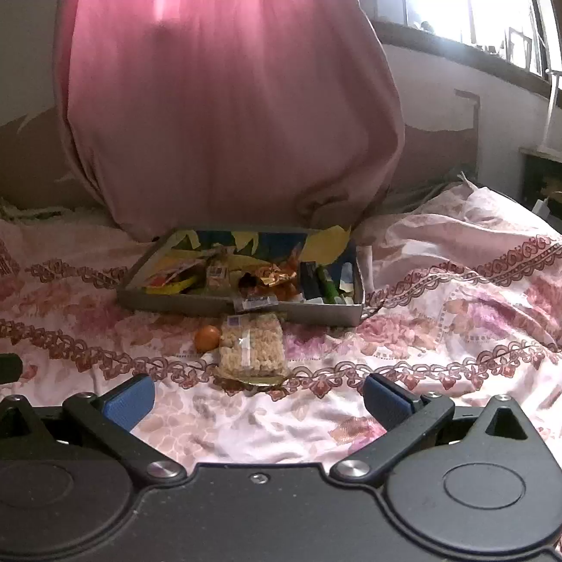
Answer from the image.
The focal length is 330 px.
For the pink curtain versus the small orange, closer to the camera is the small orange.
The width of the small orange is 3.3 cm.
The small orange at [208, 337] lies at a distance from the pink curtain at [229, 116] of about 54.0 cm.
